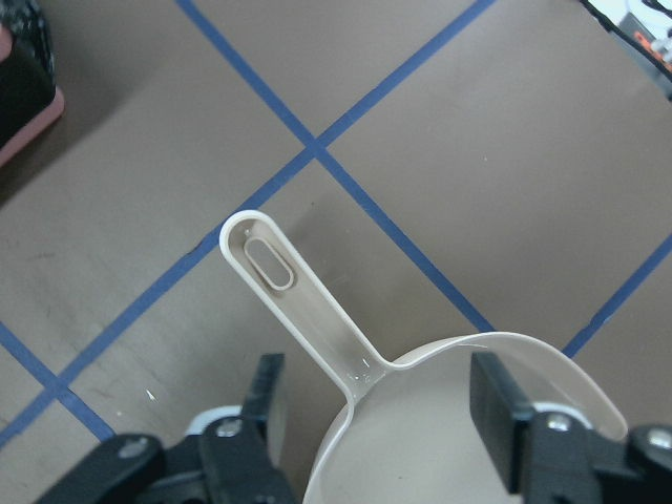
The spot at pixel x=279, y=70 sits 35.5 centimeters from the camera.
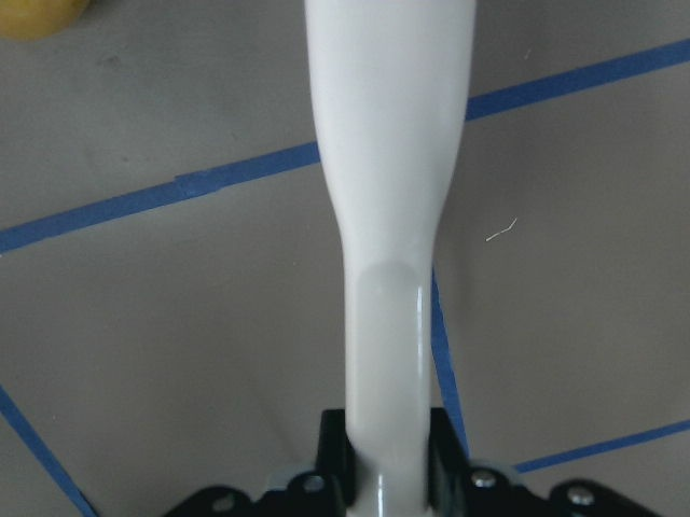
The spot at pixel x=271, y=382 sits 28.4 centimeters from the camera.
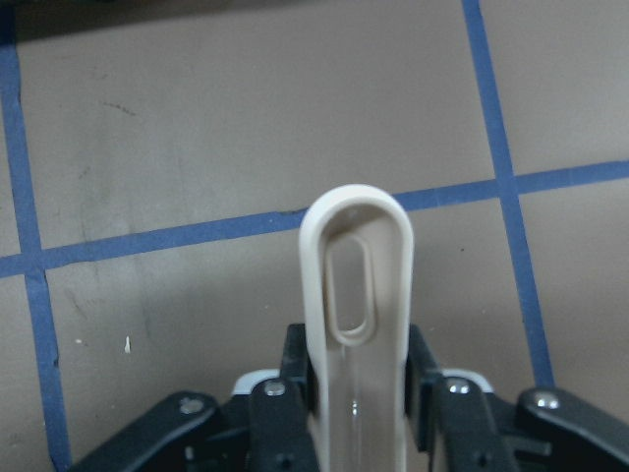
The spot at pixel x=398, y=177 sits 23.3 centimeters from the camera.
